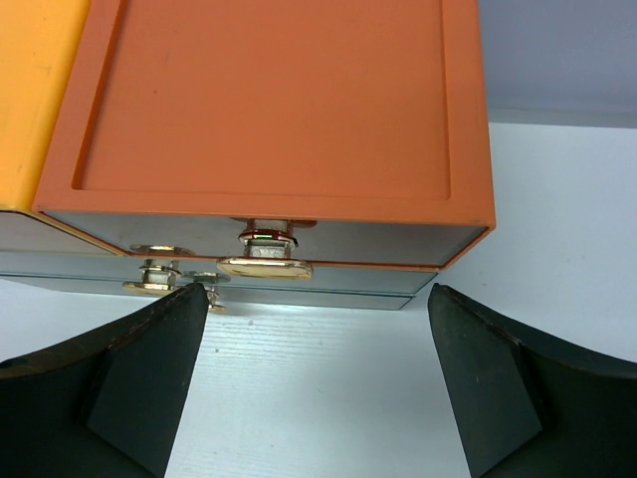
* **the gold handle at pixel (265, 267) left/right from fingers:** 2 cm left
